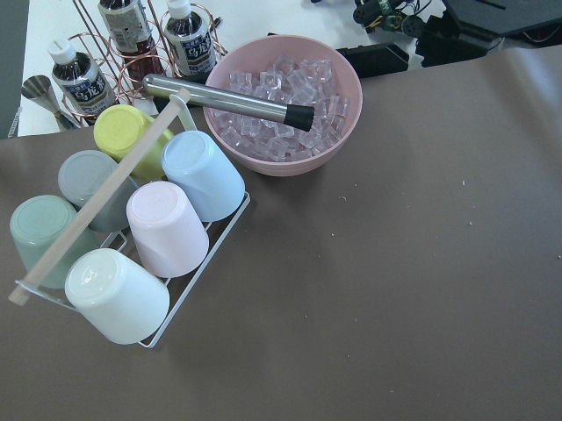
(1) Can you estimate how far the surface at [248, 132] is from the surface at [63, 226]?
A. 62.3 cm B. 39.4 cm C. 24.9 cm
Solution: C. 24.9 cm
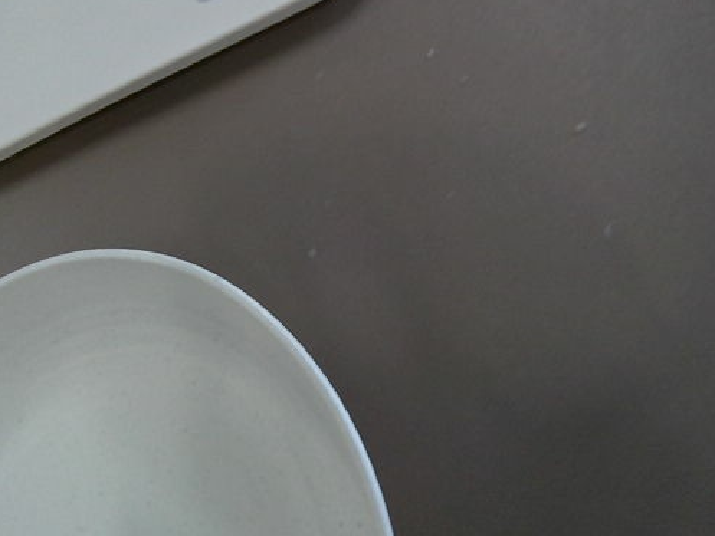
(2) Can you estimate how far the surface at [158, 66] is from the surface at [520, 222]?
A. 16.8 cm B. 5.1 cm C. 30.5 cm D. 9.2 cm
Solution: A. 16.8 cm
